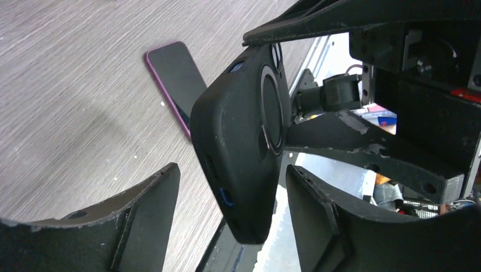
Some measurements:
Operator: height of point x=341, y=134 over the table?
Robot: 23.4 centimetres
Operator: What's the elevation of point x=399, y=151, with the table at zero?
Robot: 27.1 centimetres
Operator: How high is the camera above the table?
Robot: 30.9 centimetres
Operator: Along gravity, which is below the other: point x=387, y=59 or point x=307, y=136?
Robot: Point x=307, y=136
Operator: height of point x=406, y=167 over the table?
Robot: 27.5 centimetres
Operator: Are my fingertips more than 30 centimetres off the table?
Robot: No
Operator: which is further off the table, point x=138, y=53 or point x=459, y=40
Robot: Point x=459, y=40
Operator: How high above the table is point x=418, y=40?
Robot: 28.7 centimetres
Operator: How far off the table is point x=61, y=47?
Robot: 0.0 centimetres
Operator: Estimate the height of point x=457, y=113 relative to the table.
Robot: 30.1 centimetres
